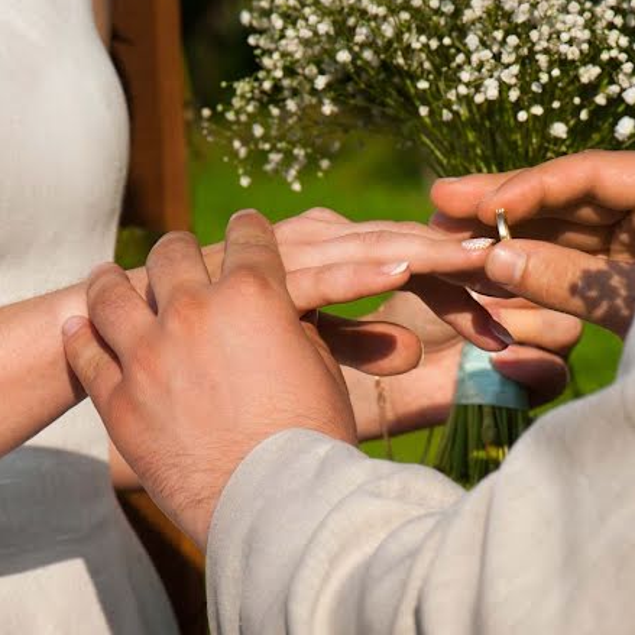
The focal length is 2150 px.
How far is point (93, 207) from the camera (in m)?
1.32
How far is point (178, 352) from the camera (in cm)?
95.9
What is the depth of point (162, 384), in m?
0.96
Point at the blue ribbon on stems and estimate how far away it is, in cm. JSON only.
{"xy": [486, 382], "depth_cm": 128.3}
